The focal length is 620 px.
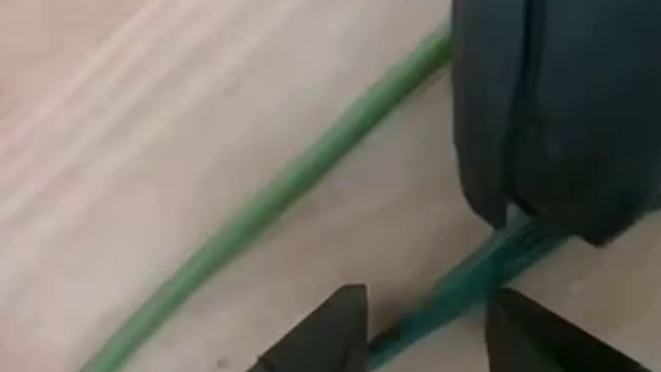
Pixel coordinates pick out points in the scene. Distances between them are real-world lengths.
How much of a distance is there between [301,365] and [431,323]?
1.72 inches

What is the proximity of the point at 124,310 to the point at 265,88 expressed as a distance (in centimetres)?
5.2

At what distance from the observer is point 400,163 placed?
0.350 feet

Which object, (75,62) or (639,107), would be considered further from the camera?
(75,62)

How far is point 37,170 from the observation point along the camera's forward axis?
0.401 feet

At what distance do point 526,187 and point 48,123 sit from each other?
0.09 meters

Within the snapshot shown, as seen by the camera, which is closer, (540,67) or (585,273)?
(540,67)

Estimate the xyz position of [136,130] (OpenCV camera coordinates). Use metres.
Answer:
(-0.035, -0.010, 0.116)

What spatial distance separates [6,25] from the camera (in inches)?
4.65

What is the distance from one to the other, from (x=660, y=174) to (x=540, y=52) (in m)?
0.02

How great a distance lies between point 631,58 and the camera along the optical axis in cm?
7.5

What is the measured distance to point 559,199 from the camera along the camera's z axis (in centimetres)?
8.5

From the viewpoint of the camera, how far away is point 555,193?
0.08 m

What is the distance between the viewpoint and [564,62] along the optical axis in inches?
3.07

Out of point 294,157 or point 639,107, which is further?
point 294,157

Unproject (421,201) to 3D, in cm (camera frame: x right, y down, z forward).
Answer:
(1.6, 0.3, 10.7)

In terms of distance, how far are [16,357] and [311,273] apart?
0.07 m

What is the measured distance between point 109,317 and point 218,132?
4.4cm

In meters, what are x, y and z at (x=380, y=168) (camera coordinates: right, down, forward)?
(0.009, -0.003, 0.108)

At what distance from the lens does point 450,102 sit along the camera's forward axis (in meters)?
0.10

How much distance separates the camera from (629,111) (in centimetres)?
7.7
